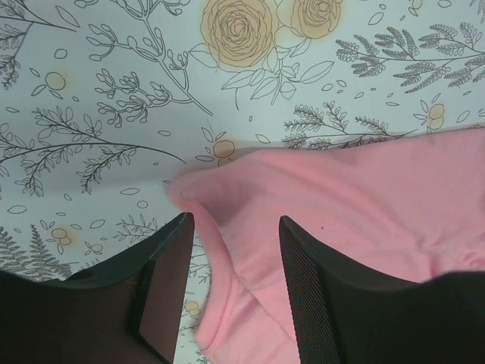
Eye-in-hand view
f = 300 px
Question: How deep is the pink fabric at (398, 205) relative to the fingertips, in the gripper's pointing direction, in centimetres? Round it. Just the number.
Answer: 4

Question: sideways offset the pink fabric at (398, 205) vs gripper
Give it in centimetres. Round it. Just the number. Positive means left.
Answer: -12

